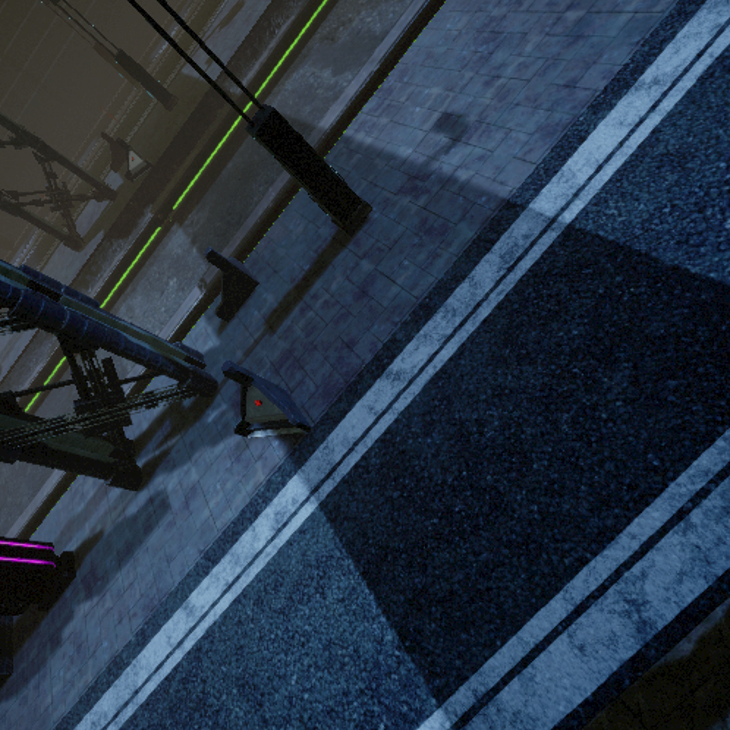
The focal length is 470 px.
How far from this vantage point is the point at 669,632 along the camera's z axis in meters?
4.09

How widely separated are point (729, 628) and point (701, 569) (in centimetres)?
44

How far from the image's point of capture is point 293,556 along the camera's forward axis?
6579 millimetres

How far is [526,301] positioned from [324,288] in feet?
12.4

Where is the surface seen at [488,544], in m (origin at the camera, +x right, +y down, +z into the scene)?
(1.33, 1.96, 5.17)

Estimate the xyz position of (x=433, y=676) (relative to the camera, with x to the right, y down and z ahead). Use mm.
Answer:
(704, 3287, 4943)

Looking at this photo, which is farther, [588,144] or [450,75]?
[450,75]

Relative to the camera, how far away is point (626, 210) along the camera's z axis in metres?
5.83

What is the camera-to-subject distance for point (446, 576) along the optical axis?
5282 millimetres

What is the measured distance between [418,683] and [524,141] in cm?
731

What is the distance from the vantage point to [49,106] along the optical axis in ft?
85.4

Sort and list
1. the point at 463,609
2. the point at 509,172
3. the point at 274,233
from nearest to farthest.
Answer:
the point at 463,609, the point at 509,172, the point at 274,233

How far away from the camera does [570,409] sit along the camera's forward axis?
207 inches

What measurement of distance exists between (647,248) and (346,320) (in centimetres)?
426

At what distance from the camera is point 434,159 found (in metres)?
8.22

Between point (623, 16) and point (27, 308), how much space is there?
31.6 feet

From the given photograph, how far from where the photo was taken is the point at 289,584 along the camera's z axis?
6.43m

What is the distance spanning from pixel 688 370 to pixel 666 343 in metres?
0.35

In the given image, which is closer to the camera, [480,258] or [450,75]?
[480,258]

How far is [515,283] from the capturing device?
630 centimetres

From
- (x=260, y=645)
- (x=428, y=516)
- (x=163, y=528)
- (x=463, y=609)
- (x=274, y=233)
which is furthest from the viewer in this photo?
(x=274, y=233)

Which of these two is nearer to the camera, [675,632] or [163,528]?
[675,632]

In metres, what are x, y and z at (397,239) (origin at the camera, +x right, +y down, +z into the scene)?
(0.53, -2.10, 7.95)
